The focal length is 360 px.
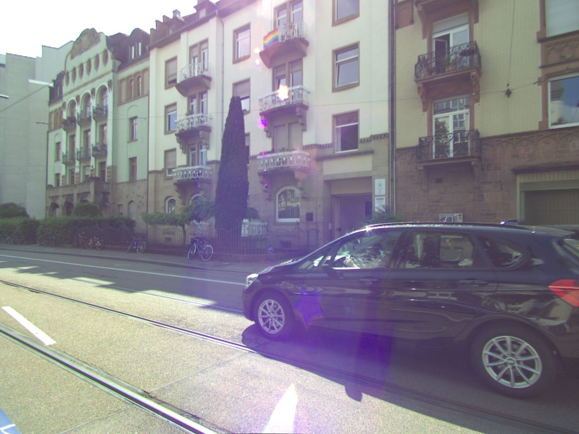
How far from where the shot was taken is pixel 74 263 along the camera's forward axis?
14.9 metres

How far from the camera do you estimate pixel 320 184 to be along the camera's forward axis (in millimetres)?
19638

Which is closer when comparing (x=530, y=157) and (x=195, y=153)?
(x=530, y=157)

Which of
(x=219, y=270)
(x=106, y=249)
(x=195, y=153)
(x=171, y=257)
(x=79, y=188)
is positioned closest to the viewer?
(x=219, y=270)

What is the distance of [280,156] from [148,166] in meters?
14.2

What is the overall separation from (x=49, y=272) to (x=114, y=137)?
22944 mm

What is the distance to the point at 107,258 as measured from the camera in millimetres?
17167

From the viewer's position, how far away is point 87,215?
25.6m

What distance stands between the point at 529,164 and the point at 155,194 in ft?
79.0

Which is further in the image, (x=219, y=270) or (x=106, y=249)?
(x=106, y=249)

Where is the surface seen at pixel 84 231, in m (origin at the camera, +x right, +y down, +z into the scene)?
(-14.28, 0.98, 24.20)

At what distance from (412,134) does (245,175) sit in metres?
8.00

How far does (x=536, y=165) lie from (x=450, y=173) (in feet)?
9.94

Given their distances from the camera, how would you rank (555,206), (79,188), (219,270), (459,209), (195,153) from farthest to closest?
(79,188) > (195,153) > (459,209) > (555,206) > (219,270)

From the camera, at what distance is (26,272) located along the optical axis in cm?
1145

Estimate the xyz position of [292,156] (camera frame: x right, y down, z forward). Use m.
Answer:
(0.15, -3.39, 20.87)

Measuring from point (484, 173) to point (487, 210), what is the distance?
1512 millimetres

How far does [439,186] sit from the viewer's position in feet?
54.5

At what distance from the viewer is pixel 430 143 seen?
54.7 feet

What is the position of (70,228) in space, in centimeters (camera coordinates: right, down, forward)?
(-1496, 73, 2371)

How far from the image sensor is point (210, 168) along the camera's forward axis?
2422 centimetres

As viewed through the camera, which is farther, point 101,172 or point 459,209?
point 101,172

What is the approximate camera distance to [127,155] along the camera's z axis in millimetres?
30755
